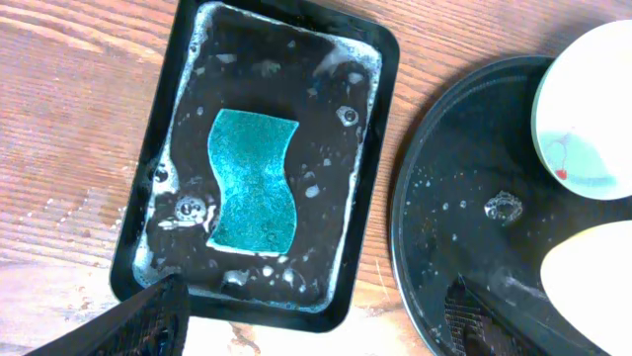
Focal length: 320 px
Input: What's the distance between the spot at [246, 44] and the sudsy rectangular tray @ [163, 139] in m? Digits only.
Output: 0.111
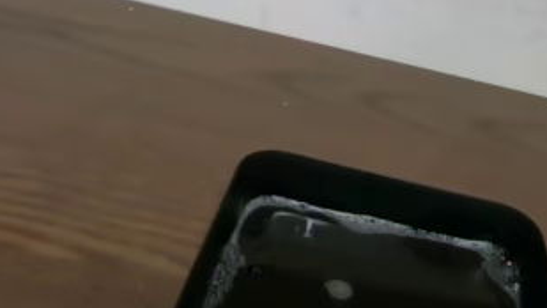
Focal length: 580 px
Input: What's the distance between the spot at [130, 130] and the spot at [43, 269] in m? Digits only.
Output: 0.132
